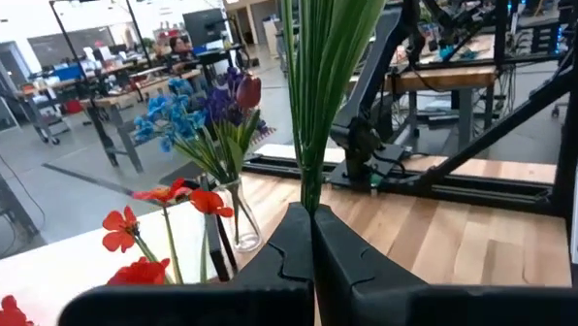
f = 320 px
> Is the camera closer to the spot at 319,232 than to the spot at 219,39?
Yep
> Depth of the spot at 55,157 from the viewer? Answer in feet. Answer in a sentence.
From the lens, the spot at 55,157 is about 14.2 feet away.
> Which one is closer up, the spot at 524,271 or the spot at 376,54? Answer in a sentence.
Between the spot at 524,271 and the spot at 376,54, the one closer to the camera is the spot at 524,271.
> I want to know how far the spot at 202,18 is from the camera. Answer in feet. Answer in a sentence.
The z-distance from the camera to the spot at 202,18 is 13.9 feet.
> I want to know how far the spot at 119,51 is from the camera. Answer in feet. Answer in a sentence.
The photo places the spot at 119,51 at a depth of 14.7 feet.
